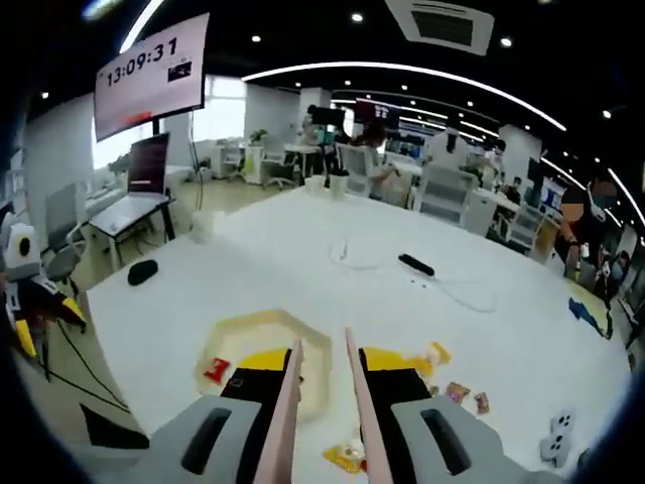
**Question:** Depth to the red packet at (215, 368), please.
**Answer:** About 247 millimetres.

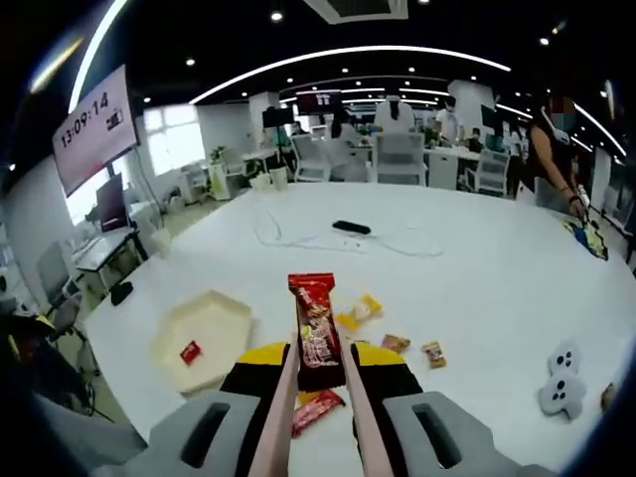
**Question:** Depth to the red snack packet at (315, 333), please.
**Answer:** About 126 millimetres.

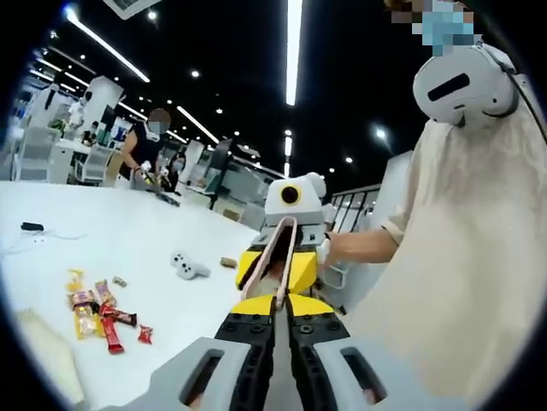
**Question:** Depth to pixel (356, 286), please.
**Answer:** About 2222 millimetres.

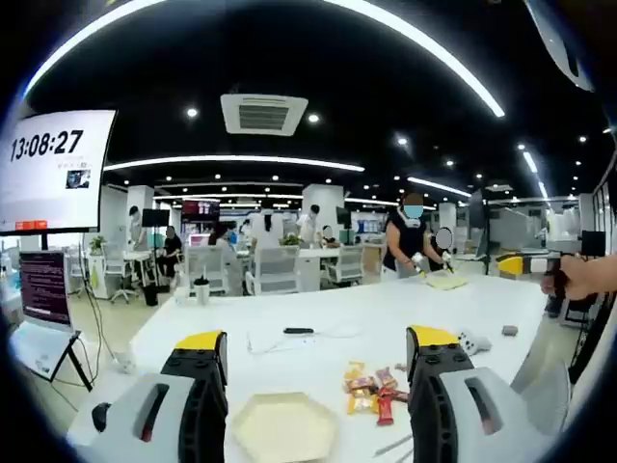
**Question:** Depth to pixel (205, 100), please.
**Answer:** About 1945 millimetres.

